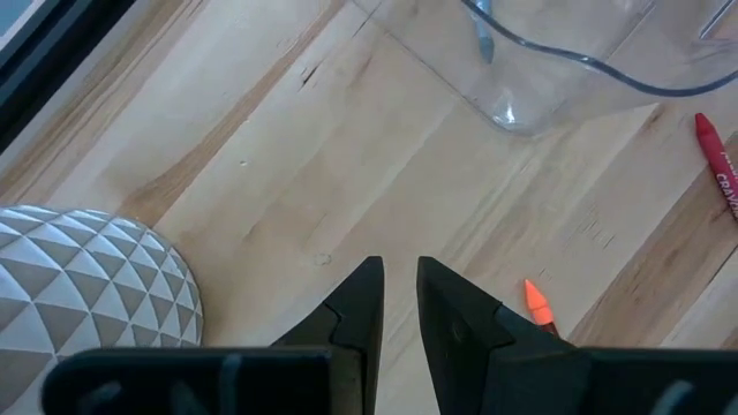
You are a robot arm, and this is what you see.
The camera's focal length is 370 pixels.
How far off are the gripper fingertips from the planter at pixel column 80, row 277 in millimeters? 114 mm
